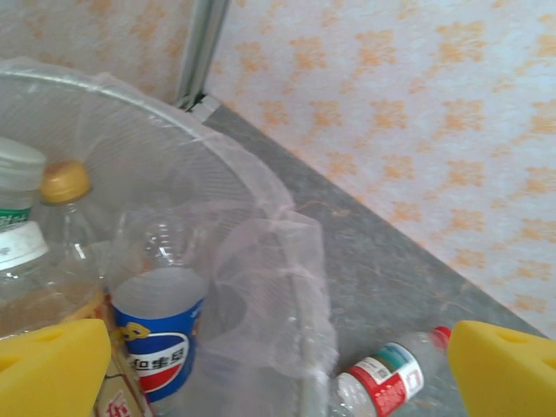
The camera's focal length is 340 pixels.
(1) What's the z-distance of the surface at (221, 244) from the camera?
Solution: 8.6 in
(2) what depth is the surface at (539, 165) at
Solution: 17.3 in
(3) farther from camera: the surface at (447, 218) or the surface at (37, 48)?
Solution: the surface at (447, 218)
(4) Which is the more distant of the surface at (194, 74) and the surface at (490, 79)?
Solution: the surface at (194, 74)
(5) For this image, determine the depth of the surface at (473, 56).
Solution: 15.3 in
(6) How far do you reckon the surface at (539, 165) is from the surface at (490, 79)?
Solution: 5.4 in
